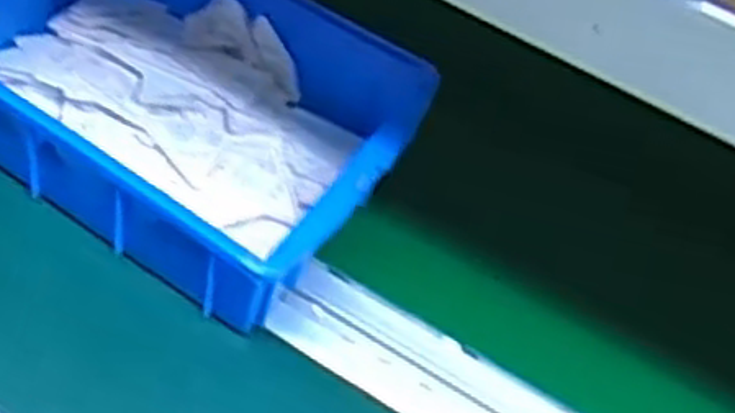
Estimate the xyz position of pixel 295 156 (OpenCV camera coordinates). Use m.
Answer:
(-0.032, -0.022, 0.482)

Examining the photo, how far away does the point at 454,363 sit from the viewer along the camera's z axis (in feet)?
1.570

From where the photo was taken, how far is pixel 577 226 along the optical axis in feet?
1.812

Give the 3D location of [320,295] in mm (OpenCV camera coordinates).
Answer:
(-21, 39, 478)

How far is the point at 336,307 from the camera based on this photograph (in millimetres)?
478

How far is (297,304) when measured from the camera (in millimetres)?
473

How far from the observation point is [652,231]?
0.551 m

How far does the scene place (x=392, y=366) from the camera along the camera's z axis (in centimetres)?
47.2

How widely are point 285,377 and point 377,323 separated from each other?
0.158 ft

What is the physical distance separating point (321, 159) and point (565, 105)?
5.34 inches

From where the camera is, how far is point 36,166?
1.470ft

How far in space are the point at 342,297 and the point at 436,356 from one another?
0.046 metres

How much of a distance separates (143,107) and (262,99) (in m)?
0.056

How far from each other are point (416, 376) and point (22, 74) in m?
0.218

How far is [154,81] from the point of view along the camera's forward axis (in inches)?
18.78

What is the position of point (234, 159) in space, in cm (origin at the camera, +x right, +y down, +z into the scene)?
(-5.7, -2.0, 46.8)

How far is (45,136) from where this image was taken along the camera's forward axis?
0.435 metres
